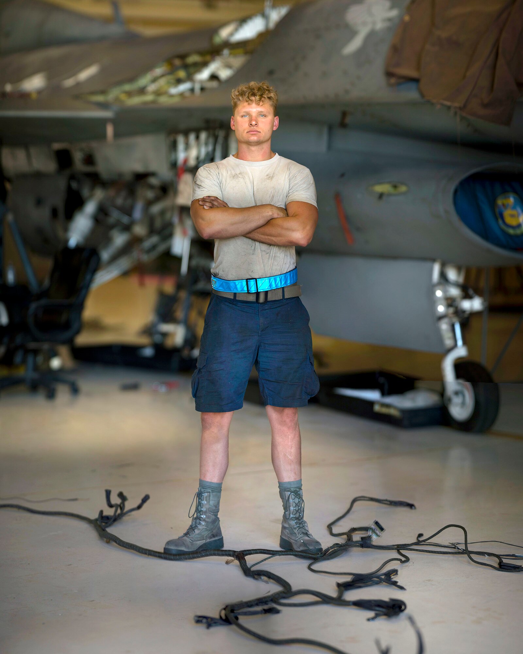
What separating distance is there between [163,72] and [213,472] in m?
4.49

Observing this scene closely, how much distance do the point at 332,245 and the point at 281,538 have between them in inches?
117

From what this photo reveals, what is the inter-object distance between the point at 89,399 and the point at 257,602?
14.1ft

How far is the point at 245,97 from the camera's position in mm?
2670

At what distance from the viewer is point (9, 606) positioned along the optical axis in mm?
2322

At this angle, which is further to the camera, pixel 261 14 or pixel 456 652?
pixel 261 14

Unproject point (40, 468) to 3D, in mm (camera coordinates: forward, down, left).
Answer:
(4109, 822, 1284)

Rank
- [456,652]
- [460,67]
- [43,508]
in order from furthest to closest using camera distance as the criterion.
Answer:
[460,67], [43,508], [456,652]

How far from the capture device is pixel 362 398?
5508 millimetres

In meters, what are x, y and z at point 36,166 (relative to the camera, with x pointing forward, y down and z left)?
(8.19, -1.85, 2.61)

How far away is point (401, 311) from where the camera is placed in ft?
16.5

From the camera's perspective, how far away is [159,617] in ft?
7.36

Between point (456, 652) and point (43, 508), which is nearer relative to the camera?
point (456, 652)

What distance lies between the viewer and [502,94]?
3.87 m

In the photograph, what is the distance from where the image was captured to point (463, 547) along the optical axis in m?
2.86

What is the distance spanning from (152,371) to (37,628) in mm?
5677

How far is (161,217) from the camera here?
9.00 metres

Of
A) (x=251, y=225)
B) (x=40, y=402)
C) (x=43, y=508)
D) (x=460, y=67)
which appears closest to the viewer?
(x=251, y=225)

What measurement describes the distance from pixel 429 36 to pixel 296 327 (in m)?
2.43

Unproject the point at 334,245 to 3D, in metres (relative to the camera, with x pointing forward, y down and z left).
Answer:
(5.39, -0.62, -0.56)

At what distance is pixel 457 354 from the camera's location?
497 centimetres

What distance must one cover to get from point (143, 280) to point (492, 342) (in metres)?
10.4
